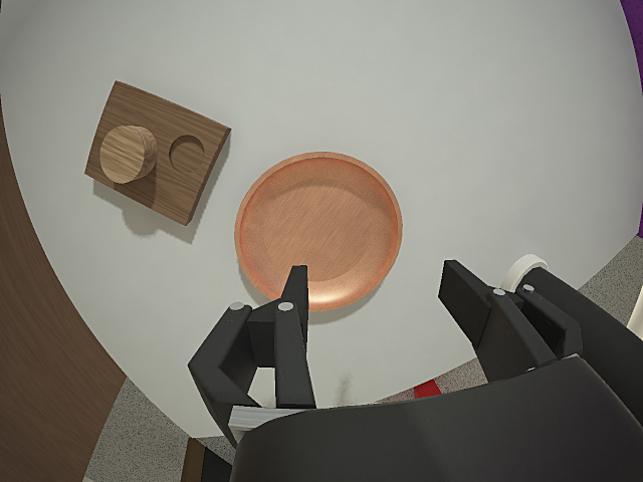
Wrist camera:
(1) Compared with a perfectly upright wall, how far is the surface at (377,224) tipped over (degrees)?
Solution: 63
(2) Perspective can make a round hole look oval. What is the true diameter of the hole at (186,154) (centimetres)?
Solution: 3
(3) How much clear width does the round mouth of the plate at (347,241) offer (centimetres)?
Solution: 14
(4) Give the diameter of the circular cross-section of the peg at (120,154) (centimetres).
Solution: 4
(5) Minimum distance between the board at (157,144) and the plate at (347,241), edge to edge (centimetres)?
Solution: 4
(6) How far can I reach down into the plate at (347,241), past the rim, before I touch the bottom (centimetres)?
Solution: 2
